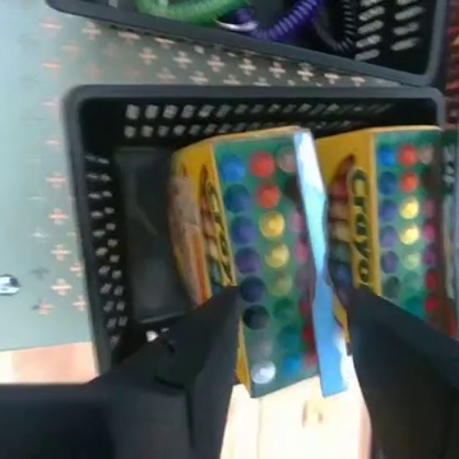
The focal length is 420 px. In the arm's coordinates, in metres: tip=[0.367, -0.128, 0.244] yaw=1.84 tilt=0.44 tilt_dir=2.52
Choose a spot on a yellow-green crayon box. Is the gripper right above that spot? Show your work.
Yellow-green crayon box: pixel (237, 217)
Where the gripper would land: (294, 298)
Error right in the picture ≈ -0.016 m
Error up in the picture ≈ 0.022 m
Picture right, in the arm's axes = (cos(yaw), sin(yaw)) = (cos(1.84), sin(1.84)) = (-0.266, 0.964)
Picture up, in the arm's axes = (-sin(yaw), cos(yaw)) = (-0.964, -0.266)
Move = error right × picture right + error up × picture up = -0.016 × (-0.266, 0.964) + 0.022 × (-0.964, -0.266) = (-0.017, -0.021) m
New position = tip + move = (0.367, -0.128) + (-0.017, -0.021) = (0.350, -0.149) m
Distance to move = √((-0.017)² + (-0.021)²) = 0.027 m
Lined up (within 0.02 m)? 0.027 ≥ 0.02, so no
